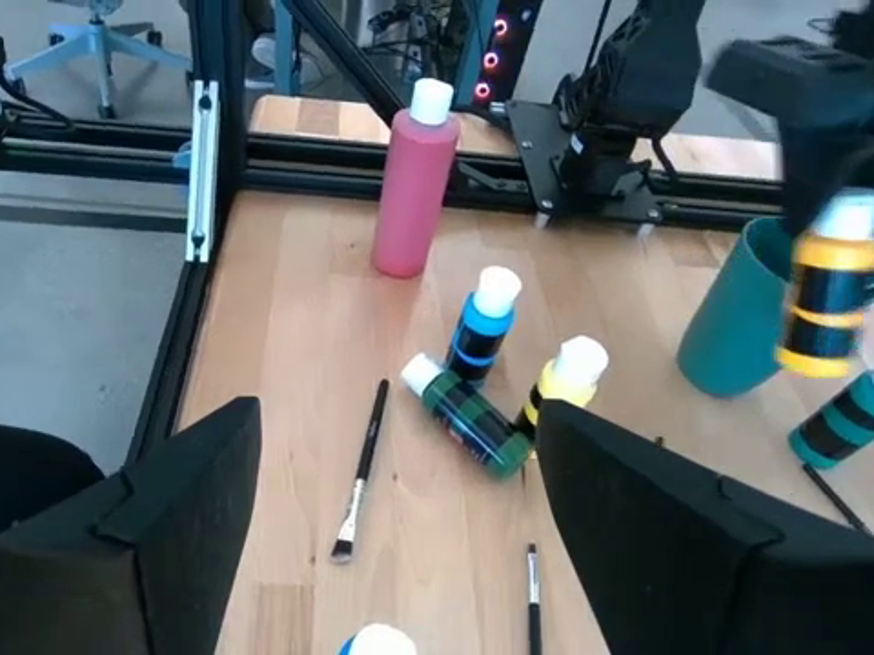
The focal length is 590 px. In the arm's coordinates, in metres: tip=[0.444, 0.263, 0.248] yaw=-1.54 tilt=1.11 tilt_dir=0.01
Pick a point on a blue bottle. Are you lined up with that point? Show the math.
Blue bottle: at (488, 310)
Where the gripper would land if it went straight down: below the picture
Error right in the picture ≈ 0.087 m
Error up in the picture ≈ 0.206 m
Picture right, in the arm's axes = (cos(yaw), sin(yaw)) = (cos(-1.54), sin(-1.54)) = (0.031, -1.000)
Picture up, in the arm's axes = (-sin(yaw), cos(yaw)) = (1.000, 0.031)
Move = error right × picture right + error up × picture up = 0.087 × (0.031, -1.000) + 0.206 × (1.000, 0.031) = (0.209, -0.081) m
Target = tip + move = (0.444, 0.263) + (0.209, -0.081) = (0.653, 0.182) m
Length of the move = √(0.209² + (-0.081)²) = 0.224 m
Lined up (within 0.02 m)? 0.224 ≥ 0.02, so no
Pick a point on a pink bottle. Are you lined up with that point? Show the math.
Pink bottle: at (423, 130)
Where the gripper would land if it went straight down: below the picture
Error right in the picture ≈ 0.047 m
Error up in the picture ≈ 0.325 m
Picture right, in the arm's axes = (cos(yaw), sin(yaw)) = (cos(-1.54), sin(-1.54)) = (0.031, -1.000)
Picture up, in the arm's axes = (-sin(yaw), cos(yaw)) = (1.000, 0.031)
Move = error right × picture right + error up × picture up = 0.047 × (0.031, -1.000) + 0.325 × (1.000, 0.031) = (0.326, -0.037) m
Target = tip + move = (0.444, 0.263) + (0.326, -0.037) = (0.770, 0.226) m
Length of the move = √(0.326² + (-0.037)²) = 0.328 m
Lined up (within 0.02 m)? 0.328 ≥ 0.02, so no
